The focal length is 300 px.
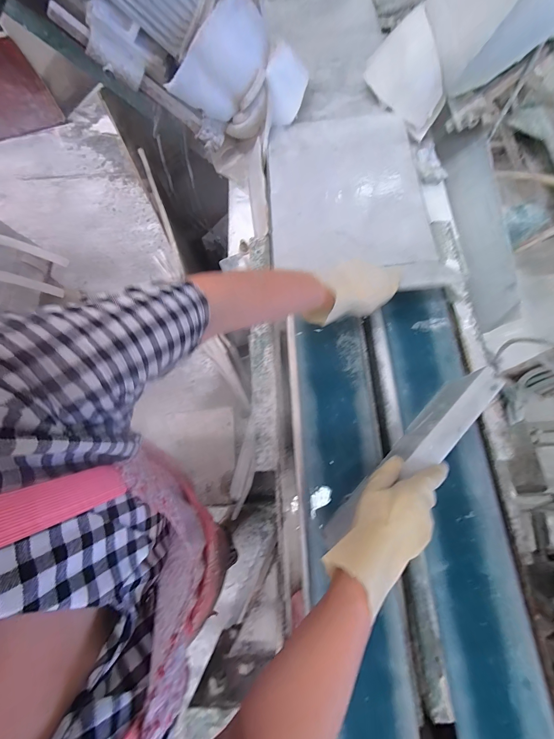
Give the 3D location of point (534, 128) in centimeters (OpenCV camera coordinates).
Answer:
(128.7, -120.5, 147.7)

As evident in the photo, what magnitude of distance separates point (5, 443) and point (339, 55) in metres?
1.071

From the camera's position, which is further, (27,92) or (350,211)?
(27,92)

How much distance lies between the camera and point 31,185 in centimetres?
177.0

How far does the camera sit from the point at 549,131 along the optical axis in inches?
57.11

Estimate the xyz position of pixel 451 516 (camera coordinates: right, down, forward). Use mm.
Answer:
(255, 215, 432)

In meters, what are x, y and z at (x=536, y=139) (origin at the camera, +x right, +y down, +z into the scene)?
(1.294, -1.146, 1.472)

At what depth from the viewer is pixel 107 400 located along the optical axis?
0.202 metres

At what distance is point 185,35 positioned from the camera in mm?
567

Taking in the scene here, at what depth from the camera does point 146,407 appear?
1.310 m

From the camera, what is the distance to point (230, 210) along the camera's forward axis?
0.708 m

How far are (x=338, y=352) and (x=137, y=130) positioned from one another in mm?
963

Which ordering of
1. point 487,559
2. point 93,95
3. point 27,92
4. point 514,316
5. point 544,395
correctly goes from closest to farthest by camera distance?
point 487,559
point 544,395
point 514,316
point 27,92
point 93,95

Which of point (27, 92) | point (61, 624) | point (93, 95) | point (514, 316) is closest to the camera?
point (61, 624)

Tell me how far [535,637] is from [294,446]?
1.259 ft

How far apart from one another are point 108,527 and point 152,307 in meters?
0.158

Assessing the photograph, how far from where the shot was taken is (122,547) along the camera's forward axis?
0.196 m

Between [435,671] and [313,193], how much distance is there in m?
0.803

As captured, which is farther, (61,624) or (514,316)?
(514,316)

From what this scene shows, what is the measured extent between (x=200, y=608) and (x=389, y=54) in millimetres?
1124

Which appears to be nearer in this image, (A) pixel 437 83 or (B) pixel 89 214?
(A) pixel 437 83

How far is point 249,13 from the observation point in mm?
550

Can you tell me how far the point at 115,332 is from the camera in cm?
20.7
